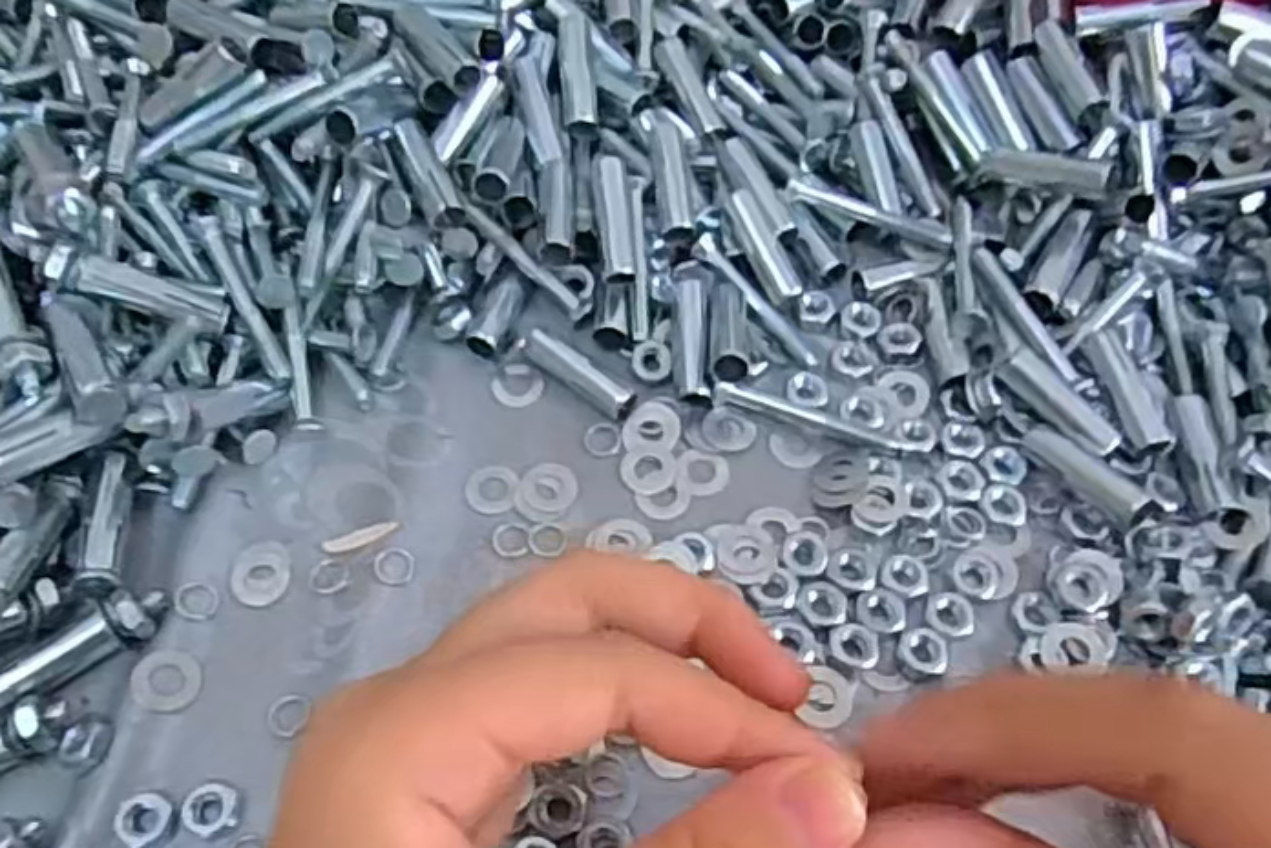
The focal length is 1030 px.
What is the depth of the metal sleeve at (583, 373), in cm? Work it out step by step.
Edges: (522, 335), (630, 411)
Real size: about 4.1 cm
Apparent size = sqrt((630 - 522)^2 + (411 - 335)^2) = 132 px
Depth = focal length * real size / apparent size = 1030 * 4.1 / 132 = 32.0 cm
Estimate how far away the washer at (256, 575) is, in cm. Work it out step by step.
Edges: (260, 543), (260, 608)
Real size: about 1.8 cm
Apparent size = 608 - 543 = 65 px
Depth = focal length * real size / apparent size = 1030 * 1.8 / 65 = 28.5 cm
